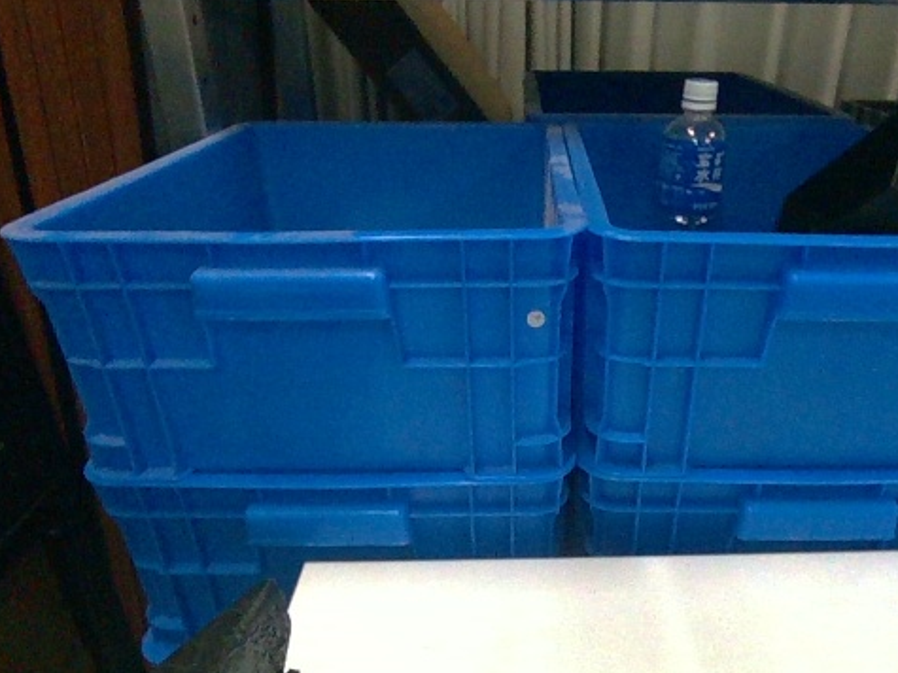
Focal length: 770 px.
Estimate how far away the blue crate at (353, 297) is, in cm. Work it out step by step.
Actual size: about 29.1 cm
Edges: (38, 296), (569, 299)
Size in pixels = sqrt((569 - 38)^2 + (299 - 296)^2) = 531 px
Distance = focal length * actual size / size in pixels = 770 * 29.1 / 531 = 42.2 cm
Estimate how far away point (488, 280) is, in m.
0.411
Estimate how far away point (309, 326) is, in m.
0.420
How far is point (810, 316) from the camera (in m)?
0.419
